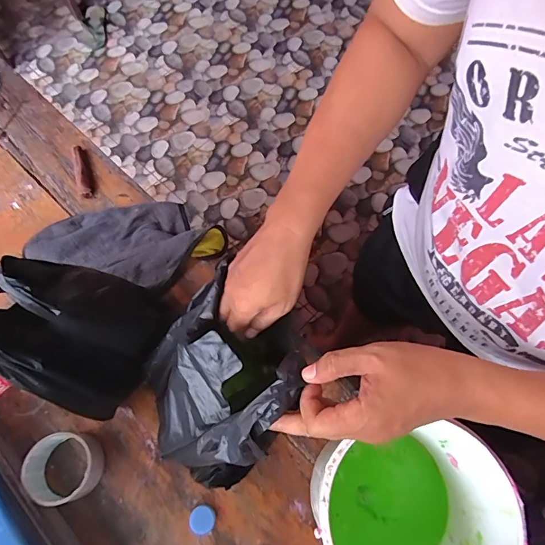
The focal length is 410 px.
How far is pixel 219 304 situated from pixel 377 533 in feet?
1.138

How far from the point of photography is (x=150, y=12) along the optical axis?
204.8 cm

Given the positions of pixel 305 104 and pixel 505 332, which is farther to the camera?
pixel 305 104

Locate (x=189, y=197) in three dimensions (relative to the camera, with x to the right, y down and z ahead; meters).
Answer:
(-0.324, -0.290, 1.588)

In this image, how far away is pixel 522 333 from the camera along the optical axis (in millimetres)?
333

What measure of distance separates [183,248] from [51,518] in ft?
1.284

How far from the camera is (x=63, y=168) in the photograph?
740 mm

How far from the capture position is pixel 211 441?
37.0cm

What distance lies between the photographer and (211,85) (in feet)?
6.033

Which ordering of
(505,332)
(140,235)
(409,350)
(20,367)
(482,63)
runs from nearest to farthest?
(482,63), (409,350), (505,332), (20,367), (140,235)

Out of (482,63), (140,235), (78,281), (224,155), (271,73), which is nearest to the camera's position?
(482,63)

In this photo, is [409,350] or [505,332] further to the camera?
[505,332]

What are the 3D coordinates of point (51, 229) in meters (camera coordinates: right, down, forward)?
(-0.365, -0.070, 0.679)

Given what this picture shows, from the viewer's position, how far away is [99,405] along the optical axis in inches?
20.12

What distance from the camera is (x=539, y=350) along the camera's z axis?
1.088ft

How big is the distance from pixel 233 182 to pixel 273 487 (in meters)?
1.261

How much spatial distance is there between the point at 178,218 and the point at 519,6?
0.553 metres

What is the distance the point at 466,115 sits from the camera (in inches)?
11.18

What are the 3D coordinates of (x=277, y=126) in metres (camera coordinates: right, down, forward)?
(0.021, -0.616, 1.726)

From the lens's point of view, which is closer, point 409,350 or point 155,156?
point 409,350

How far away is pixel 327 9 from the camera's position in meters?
2.086

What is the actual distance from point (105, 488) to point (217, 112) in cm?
156.8

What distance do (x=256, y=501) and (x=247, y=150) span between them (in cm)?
141.3
